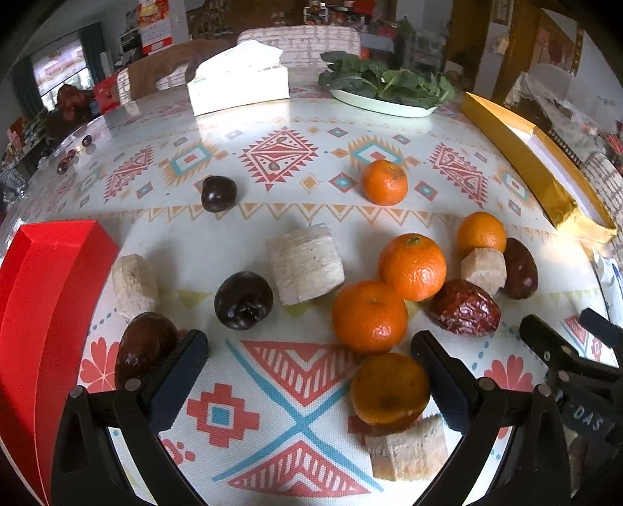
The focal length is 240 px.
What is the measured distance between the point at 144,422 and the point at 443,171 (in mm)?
269

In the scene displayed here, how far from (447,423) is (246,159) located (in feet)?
0.753

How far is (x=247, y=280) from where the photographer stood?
0.106 meters

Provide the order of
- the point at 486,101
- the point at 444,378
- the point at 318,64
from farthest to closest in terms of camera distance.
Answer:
the point at 318,64
the point at 486,101
the point at 444,378

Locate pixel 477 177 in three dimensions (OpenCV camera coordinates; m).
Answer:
(0.176, -0.089, 0.195)

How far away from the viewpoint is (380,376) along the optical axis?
3.20 inches

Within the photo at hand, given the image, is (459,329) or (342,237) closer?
(459,329)

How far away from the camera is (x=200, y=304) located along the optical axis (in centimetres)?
12.3

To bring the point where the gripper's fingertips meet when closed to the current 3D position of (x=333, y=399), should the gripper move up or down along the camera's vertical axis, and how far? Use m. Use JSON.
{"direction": "down", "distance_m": 0.029}

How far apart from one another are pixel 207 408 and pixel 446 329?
12.7 cm

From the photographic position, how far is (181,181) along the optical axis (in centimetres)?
18.4

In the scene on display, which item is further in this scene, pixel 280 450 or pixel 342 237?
pixel 342 237

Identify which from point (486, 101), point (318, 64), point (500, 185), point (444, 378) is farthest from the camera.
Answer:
point (318, 64)

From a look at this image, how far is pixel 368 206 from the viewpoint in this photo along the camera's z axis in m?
0.163

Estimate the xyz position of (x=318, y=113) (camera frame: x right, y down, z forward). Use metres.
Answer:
(0.010, -0.183, 0.254)

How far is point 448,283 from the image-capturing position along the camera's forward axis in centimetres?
10.8

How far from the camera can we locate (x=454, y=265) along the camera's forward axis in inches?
5.40

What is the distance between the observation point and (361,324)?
0.303ft

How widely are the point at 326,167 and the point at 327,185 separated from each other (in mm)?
23

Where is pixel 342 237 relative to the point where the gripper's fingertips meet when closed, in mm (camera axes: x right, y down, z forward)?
(20, -51, 18)

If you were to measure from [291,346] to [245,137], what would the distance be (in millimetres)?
212

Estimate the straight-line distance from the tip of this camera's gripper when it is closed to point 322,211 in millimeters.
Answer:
76

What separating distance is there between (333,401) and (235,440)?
0.166 ft

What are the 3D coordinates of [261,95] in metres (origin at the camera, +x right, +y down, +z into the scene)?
(-0.067, -0.232, 0.268)

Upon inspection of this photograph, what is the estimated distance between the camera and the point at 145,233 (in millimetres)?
152

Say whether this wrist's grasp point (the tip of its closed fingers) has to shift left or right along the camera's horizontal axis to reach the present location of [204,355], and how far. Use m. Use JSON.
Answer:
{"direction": "left", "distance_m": 0.052}

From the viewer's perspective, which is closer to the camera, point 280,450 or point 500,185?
point 280,450
